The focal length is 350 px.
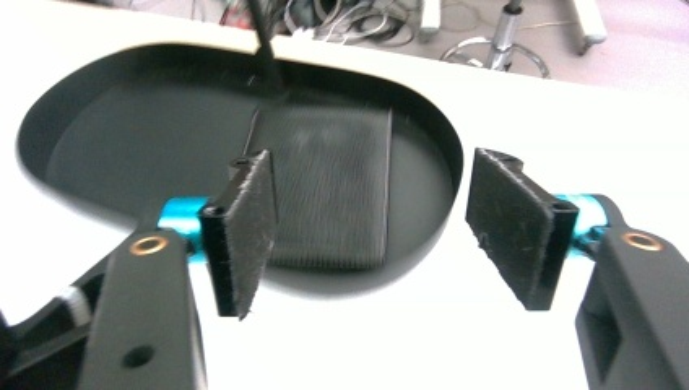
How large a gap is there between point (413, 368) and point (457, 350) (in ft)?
0.077

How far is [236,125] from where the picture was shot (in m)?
0.264

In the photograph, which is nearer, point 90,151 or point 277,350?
point 277,350

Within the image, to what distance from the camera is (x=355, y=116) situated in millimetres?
236

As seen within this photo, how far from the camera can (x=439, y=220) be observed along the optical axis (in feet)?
0.683

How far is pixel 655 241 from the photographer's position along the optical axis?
6.8cm

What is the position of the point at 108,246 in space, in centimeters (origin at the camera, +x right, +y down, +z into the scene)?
(-14.3, 3.1, 21.2)

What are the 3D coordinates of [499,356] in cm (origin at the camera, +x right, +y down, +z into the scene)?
(7.5, 7.8, 17.0)

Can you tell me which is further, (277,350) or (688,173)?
(688,173)

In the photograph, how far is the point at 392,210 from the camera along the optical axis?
217 mm

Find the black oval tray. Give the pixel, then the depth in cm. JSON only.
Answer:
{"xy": [104, 147], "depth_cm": 25.7}

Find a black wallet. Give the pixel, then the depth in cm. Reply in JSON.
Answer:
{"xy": [332, 186], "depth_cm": 20.9}

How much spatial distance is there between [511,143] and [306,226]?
15.4 cm

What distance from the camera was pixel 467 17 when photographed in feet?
4.654

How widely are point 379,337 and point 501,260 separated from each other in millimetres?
101

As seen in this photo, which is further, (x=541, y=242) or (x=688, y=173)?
(x=688, y=173)

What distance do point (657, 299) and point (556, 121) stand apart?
0.257 m

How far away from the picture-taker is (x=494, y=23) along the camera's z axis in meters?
1.388

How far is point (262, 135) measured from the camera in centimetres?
23.6
